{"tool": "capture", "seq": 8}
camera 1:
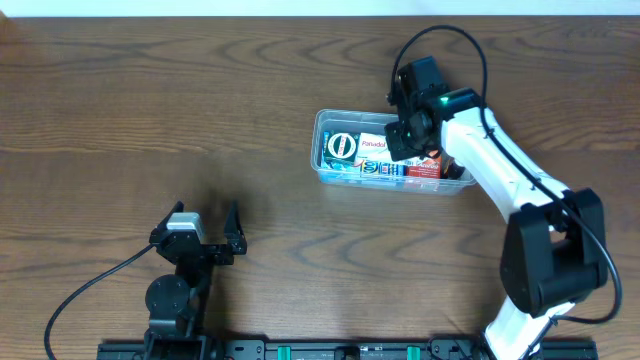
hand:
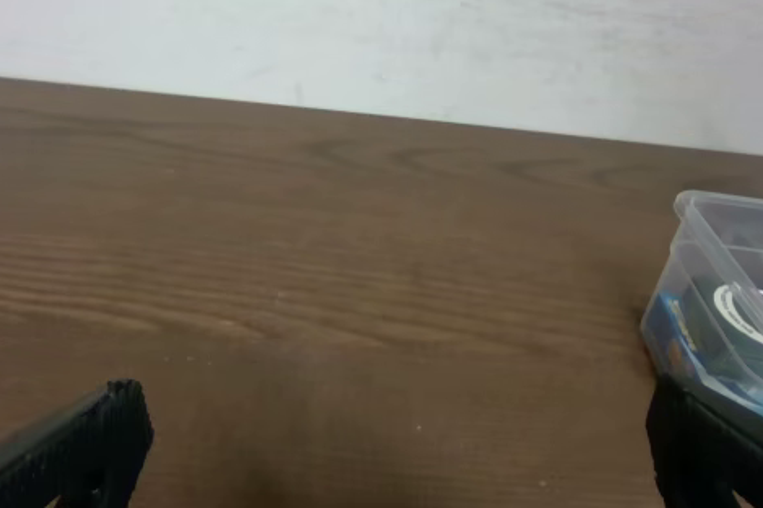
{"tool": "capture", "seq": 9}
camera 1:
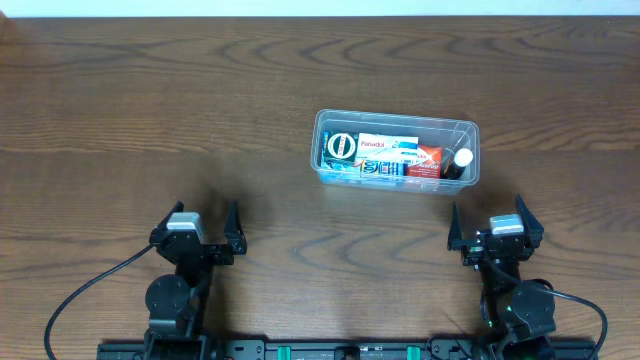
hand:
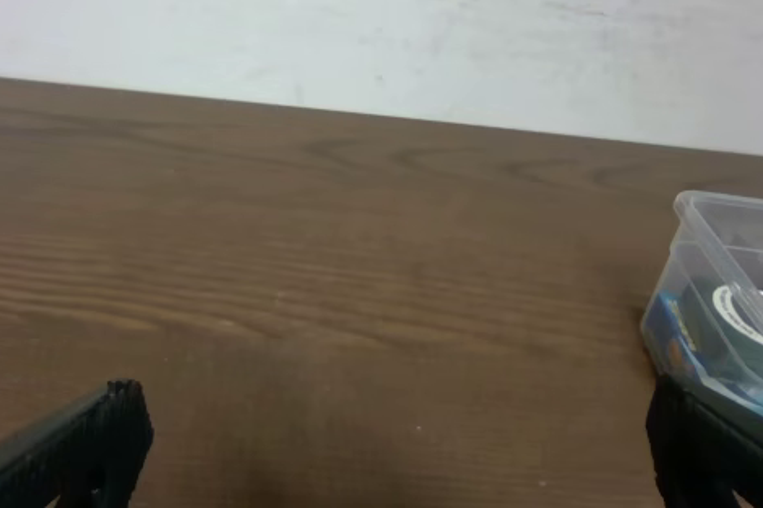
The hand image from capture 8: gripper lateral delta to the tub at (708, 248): Right by 6.7 inches.
